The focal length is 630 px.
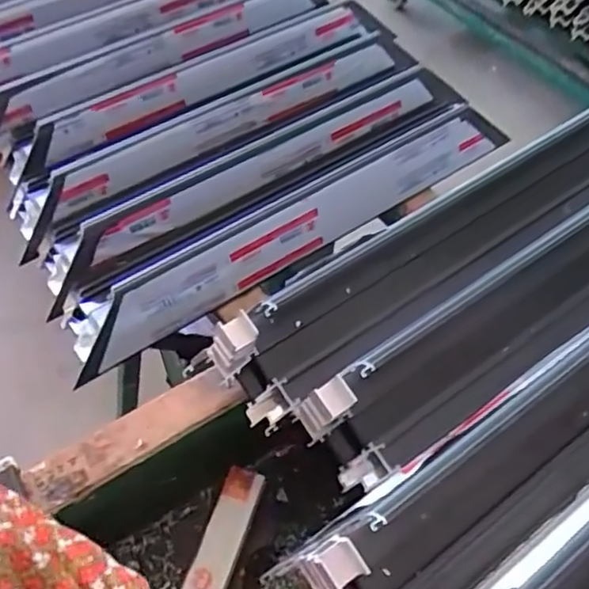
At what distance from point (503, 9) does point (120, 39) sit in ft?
4.93

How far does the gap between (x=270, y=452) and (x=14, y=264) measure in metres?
1.28

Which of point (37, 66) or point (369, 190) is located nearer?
point (369, 190)

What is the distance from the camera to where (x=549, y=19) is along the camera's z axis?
1.77 meters

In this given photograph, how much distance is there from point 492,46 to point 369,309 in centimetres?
176.5

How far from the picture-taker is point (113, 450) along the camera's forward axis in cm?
48.8

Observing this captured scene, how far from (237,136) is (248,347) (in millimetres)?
337

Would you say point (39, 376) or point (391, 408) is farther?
point (39, 376)

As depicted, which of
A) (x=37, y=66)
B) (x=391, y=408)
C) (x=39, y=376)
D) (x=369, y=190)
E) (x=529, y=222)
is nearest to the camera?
(x=391, y=408)

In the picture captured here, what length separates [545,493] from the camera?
1.397 ft

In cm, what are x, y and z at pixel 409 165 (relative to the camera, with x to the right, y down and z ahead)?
(12.4, -14.0, 67.6)

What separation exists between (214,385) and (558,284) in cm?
29.6

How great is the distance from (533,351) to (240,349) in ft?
0.75

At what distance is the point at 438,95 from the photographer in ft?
2.42

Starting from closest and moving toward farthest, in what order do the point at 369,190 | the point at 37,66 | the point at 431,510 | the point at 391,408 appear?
1. the point at 431,510
2. the point at 391,408
3. the point at 369,190
4. the point at 37,66

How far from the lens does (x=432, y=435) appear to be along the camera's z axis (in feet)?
1.49

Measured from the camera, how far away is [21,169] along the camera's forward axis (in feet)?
2.29

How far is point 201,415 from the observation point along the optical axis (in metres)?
0.51

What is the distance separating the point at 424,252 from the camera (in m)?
0.54

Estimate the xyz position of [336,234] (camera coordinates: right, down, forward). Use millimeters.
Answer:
(45, -63, 666)

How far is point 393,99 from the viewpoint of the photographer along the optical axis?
2.366 feet

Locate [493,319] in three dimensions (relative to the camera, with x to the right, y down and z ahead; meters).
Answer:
(0.158, 0.020, 0.498)

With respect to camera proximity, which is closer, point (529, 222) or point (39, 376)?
point (529, 222)
